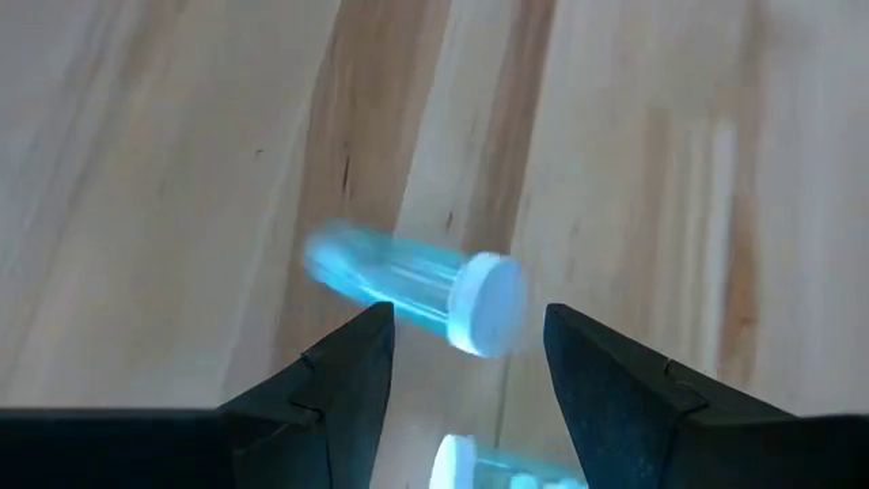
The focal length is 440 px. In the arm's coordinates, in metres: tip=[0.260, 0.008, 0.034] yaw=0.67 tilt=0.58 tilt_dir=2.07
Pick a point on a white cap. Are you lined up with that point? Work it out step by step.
White cap: pixel (456, 450)
Spot straight below the gripper: (450, 332)
Gap right in the picture ~ 0.002 m
Gap up in the picture ~ -0.040 m
Picture right, in the arm's axes = (cos(yaw), sin(yaw)) = (cos(0.67), sin(0.67)) = (0.784, 0.621)
Picture up, in the arm's axes = (-sin(yaw), cos(yaw)) = (-0.621, 0.784)
Move = gap right * picture right + gap up * picture up = 0.002 * (0.784, 0.621) + (-0.040) * (-0.621, 0.784) = (0.026, -0.030) m
Target = tip + move = (0.260, 0.008) + (0.026, -0.030) = (0.286, -0.022) m
Distance to move = sqrt(0.026**2 + (-0.030)**2) = 0.040 m
Lined up (within 0.02 m)? 0.040 >= 0.02, so no
